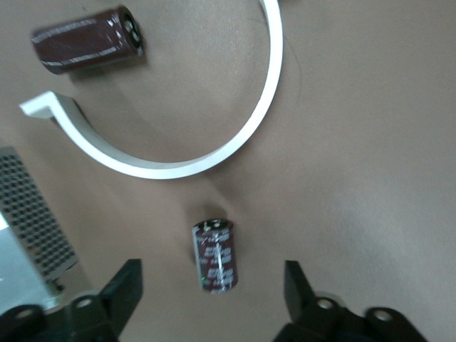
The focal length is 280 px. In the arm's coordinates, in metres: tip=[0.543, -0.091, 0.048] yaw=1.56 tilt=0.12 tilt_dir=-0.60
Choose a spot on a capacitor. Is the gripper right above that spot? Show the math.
Capacitor: at (215, 255)
Spot straight below the gripper: (218, 255)
Offset right in the image ≈ -0.002 m
Offset up in the image ≈ 0.000 m
Image right, in the arm's axes = (cos(yaw), sin(yaw)) = (cos(1.56), sin(1.56)) = (0.011, 1.000)
Image up, in the arm's axes = (-sin(yaw), cos(yaw)) = (-1.000, 0.011)
Move = offset right × image right + offset up × image up = -0.002 × (0.011, 1.000) + 0.000 × (-1.000, 0.011) = (0.000, -0.002) m
Goal = tip + move = (0.543, -0.091) + (0.000, -0.002) = (0.543, -0.093) m
Distance to move = √(0.000² + (-0.002)²) = 0.002 m
Lined up (within 0.02 m)? 0.002 < 0.02, so yes
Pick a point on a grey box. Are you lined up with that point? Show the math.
Grey box: at (31, 214)
Spot straight below the gripper: (218, 255)
Offset right in the image ≈ -0.144 m
Offset up in the image ≈ 0.025 m
Image right, in the arm's axes = (cos(yaw), sin(yaw)) = (cos(1.56), sin(1.56)) = (0.011, 1.000)
Image up, in the arm's axes = (-sin(yaw), cos(yaw)) = (-1.000, 0.011)
Move = offset right × image right + offset up × image up = -0.144 × (0.011, 1.000) + 0.025 × (-1.000, 0.011) = (-0.027, -0.144) m
Goal = tip + move = (0.543, -0.091) + (-0.027, -0.144) = (0.516, -0.235) m
Distance to move = √((-0.027)² + (-0.144)²) = 0.147 m
Lined up (within 0.02 m)? 0.147 ≥ 0.02, so no
